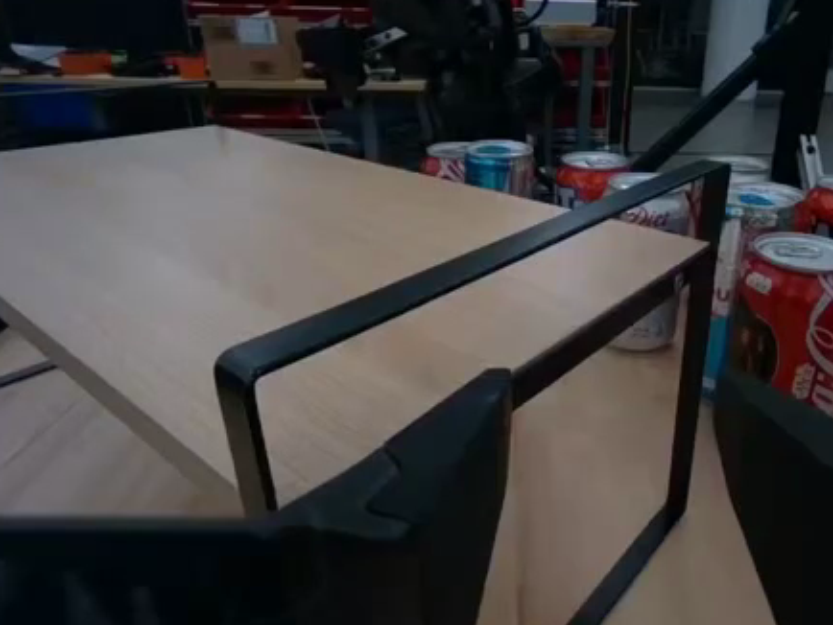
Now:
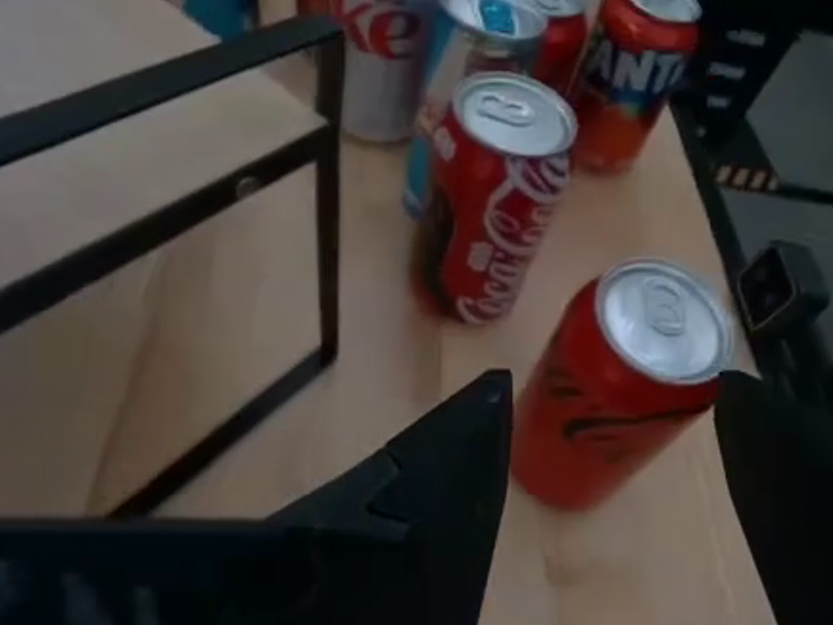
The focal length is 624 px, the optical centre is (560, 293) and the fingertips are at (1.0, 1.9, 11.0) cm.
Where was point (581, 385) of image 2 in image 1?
out of view
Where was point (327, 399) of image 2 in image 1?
[682, 559]
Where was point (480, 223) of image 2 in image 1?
[803, 343]
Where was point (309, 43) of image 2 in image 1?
[698, 176]
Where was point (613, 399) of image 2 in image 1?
out of view
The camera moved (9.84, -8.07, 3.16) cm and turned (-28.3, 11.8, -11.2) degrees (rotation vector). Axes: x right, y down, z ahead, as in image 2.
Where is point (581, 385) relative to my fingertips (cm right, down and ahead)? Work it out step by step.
Match in image 1: out of view, so can't triangulate
Estimated depth ≈ 21.9 cm
Right of the camera = (x − centre x) × depth ÷ focal length = (581 − 560) × 21.9 ÷ 624 = 0.7 cm
Down from the camera = (y − centre y) × depth ÷ focal length = (385 − 293) × 21.9 ÷ 624 = 3.2 cm
From the fingertips = (right, down, depth) − fingertips = (0.7, 3.2, 21.9) − (1.0, 1.9, 11.0) = (-0.3, 1.3, 10.9) cm
If I closed now, would that point be between the fingertips? no
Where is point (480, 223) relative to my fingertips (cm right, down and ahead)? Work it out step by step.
Match in image 1: (803, 343)
Lens distortion: small
With the camera's turn undone = (803, 343) rotated by (28.3, -11.8, 11.2) degrees = (691, 63)
Disparity in x = 691 − 480 = 211 px
Pixels from centre = 691 − 560 = 131 px
Depth = (focal length × move right − pixels from centre × move ahead) ÷ disparity = (624 × 9.84 − 131 × 3.16) ÷ 211 = (6140.16 − 413.96) ÷ 211 = 5726.2 ÷ 211 = 27.1 cm
Right of the camera = (x − centre x) × depth ÷ focal length = (480 − 560) × 27.1 ÷ 624 = -3.5 cm
Down from the camera = (y − centre y) × depth ÷ focal length = (223 − 293) × 27.1 ÷ 624 = -3.0 cm
From the fingertips = (right, down, depth) − fingertips = (-3.5, -3.0, 27.1) − (1.0, 1.9, 11.0) = (-4.5, -4.9, 16.1) cm
If I closed now, would that point be between the fingertips? no
